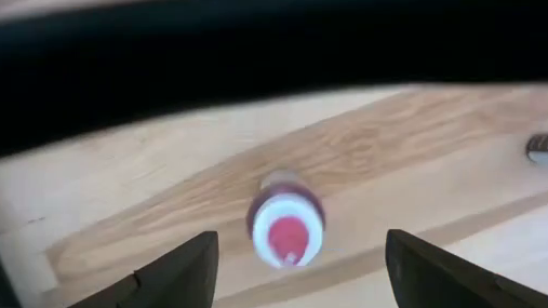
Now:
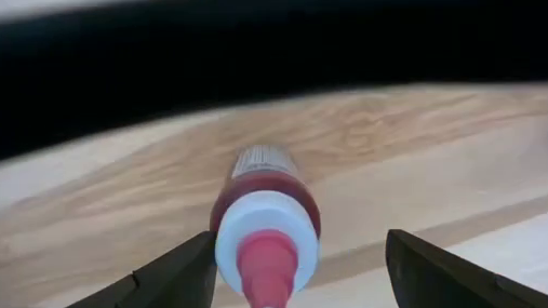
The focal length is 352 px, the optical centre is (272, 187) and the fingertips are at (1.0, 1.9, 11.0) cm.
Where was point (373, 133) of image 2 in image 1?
[371, 155]
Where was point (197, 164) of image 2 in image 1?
[232, 187]
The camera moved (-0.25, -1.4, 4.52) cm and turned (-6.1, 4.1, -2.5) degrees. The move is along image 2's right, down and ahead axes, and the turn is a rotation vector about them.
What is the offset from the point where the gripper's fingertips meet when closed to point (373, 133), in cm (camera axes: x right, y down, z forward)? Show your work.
In image 1: (371, 155)
Lens distortion: small
Corrected for the turn = (371, 155) rotated by (6.1, -4.1, 2.5) degrees = (348, 121)
Shift in x = 348 − 373 = -25 px
Pixels from centre = 348 − 272 = 76 px
Depth = (focal length × move right − pixels from centre × move ahead) ÷ shift = (352 × (-0.25) − 76 × 4.52) ÷ (-25) = (-88 − 343.52) ÷ (-25) = -431.52 ÷ (-25) = 17.3 cm
Right of the camera = (x − centre x) × depth ÷ focal length = (373 − 272) × 17.3 ÷ 352 = 5.0 cm
Down from the camera = (y − centre y) × depth ÷ focal length = (133 − 187) × 17.3 ÷ 352 = -2.7 cm
From the fingertips = (right, down, depth) − fingertips = (5.0, -2.7, 17.3) − (1.0, 1.9, 11.0) = (4.0, -4.6, 6.3) cm
Between the fingers? no
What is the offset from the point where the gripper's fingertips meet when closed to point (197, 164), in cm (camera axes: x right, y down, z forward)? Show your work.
In image 1: (232, 187)
Lens distortion: small
Corrected for the turn = (232, 187) rotated by (6.1, -4.1, 2.5) degrees = (207, 147)
Shift in y = 147 − 164 = -17 px
Pixels from centre = 147 − 187 = -40 px
Depth = (focal length × move down − pixels from centre × move ahead) ÷ shift = (352 × (-1.4) − (-40) × 4.52) ÷ (-17) = (-492.8 − (-180.8)) ÷ (-17) = -312 ÷ (-17) = 18.4 cm
Right of the camera = (x − centre x) × depth ÷ focal length = (197 − 272) × 18.4 ÷ 352 = -3.9 cm
Down from the camera = (y − centre y) × depth ÷ focal length = (164 − 187) × 18.4 ÷ 352 = -1.2 cm
From the fingertips = (right, down, depth) − fingertips = (-3.9, -1.2, 18.4) − (1.0, 1.9, 11.0) = (-4.9, -3.1, 7.4) cm
Between the fingers? no
